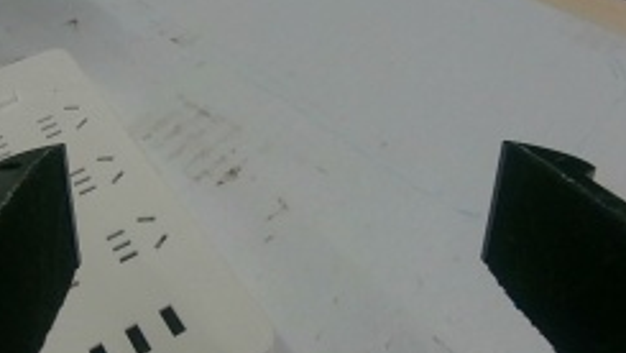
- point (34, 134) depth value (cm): 25.3
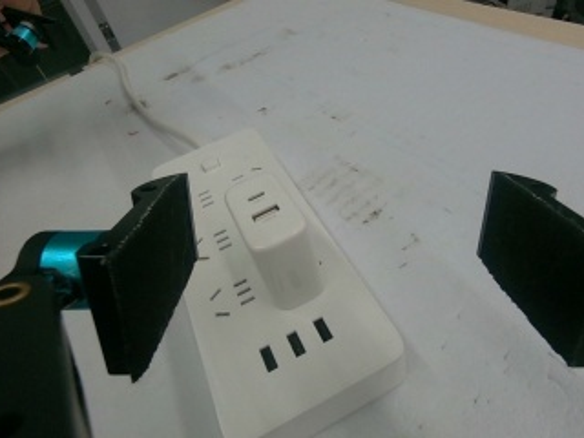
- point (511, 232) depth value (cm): 9.5
